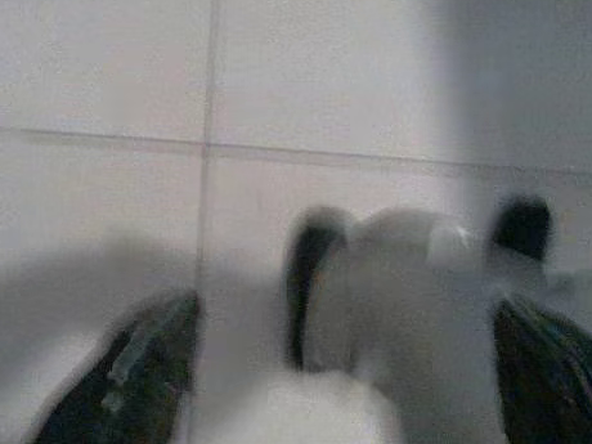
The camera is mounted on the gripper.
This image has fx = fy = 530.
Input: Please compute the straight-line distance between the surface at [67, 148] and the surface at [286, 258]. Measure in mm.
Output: ~272 millimeters
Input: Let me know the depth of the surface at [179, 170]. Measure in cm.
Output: Close to 58.1 centimeters.
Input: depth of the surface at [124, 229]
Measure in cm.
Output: Somewhere near 57.3 centimeters.
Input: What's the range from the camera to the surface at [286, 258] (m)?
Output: I'd say 0.588 meters.
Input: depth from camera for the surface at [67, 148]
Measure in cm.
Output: 57.0 centimeters or so.
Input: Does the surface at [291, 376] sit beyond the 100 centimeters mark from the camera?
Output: no
